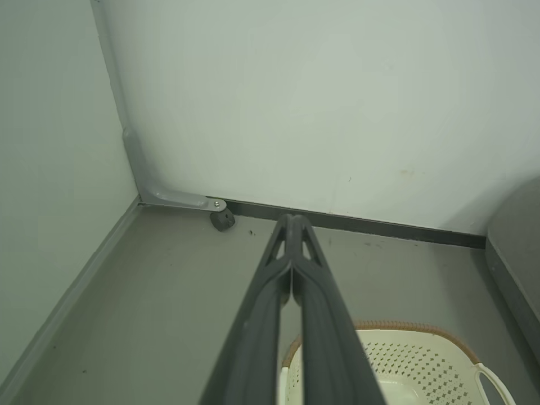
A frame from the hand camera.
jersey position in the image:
Not in this picture
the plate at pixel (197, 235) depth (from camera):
Plate not found
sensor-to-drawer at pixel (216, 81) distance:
Drawer not found
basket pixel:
(414, 359)
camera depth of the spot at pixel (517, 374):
0.47m
